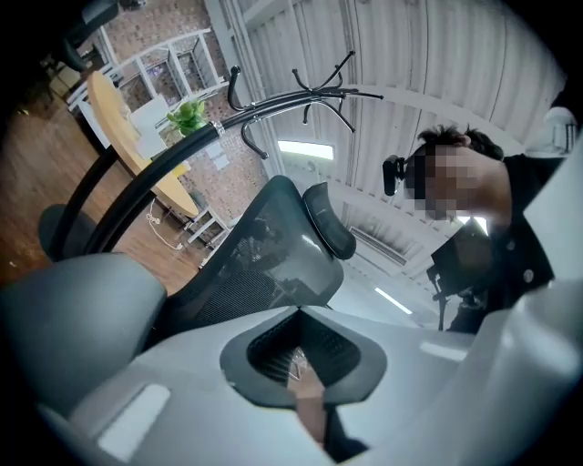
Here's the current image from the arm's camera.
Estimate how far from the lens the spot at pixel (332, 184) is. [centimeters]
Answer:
262.9
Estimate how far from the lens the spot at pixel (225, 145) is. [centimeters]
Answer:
227.6
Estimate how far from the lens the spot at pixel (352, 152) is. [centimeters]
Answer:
192.2
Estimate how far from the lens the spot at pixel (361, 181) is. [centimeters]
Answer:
220.5
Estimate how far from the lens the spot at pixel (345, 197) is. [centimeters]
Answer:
244.2
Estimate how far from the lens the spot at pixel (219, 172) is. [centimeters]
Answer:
248.0
